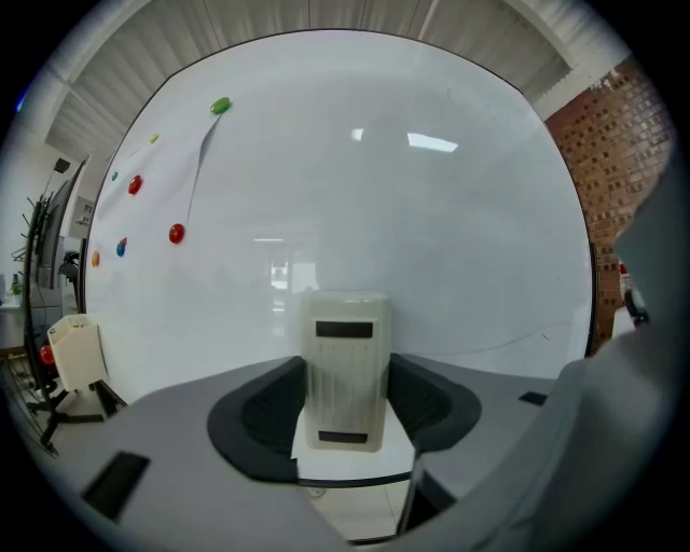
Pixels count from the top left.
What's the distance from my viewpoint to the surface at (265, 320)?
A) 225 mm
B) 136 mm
B
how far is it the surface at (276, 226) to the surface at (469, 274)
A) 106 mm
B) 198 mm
B
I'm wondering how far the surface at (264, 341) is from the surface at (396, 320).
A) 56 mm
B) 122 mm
B
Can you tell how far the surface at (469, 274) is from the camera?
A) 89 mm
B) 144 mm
B
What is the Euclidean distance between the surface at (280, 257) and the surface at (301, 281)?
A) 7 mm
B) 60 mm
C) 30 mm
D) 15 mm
C
